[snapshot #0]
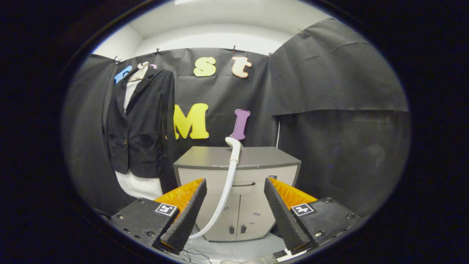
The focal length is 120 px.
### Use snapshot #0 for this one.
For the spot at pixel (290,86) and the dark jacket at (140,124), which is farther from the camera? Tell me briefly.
Looks like the spot at pixel (290,86).

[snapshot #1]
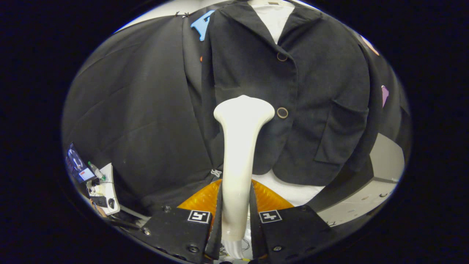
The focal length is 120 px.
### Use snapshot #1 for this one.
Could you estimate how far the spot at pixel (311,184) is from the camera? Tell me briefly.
Looks like 22.5 centimetres.

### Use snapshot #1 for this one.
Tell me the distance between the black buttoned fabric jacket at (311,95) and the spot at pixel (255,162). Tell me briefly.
Roughly 20.7 centimetres in a straight line.

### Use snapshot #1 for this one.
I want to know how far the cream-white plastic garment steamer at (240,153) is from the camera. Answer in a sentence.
It's about 12.7 centimetres away.

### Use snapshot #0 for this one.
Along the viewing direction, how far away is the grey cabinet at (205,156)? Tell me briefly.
Depth: 51.5 centimetres.

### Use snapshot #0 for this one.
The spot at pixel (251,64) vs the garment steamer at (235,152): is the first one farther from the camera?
Yes.

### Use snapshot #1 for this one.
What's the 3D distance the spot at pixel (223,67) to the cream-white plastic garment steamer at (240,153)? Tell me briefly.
Close to 22.8 centimetres.

